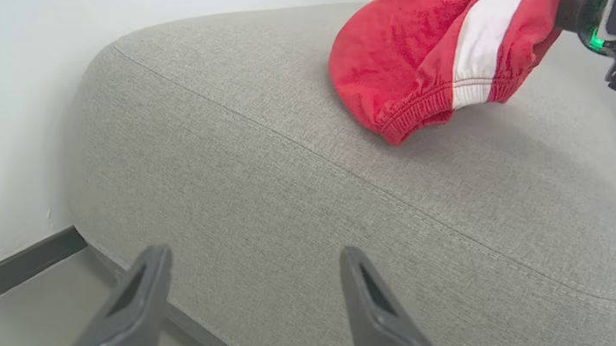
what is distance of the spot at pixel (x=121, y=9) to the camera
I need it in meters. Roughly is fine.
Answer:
The spot at pixel (x=121, y=9) sits about 0.48 meters away.
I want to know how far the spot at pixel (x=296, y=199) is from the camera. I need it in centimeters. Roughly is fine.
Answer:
It's about 33 centimeters away.
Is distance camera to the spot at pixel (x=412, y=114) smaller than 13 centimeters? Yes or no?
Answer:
no
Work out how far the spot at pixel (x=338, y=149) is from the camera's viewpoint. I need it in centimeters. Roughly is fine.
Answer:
It's 34 centimeters away.
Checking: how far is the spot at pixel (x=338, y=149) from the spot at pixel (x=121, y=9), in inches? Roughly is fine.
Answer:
Straight line: 13 inches.
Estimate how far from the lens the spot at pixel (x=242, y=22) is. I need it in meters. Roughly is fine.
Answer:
It's 0.50 meters away.
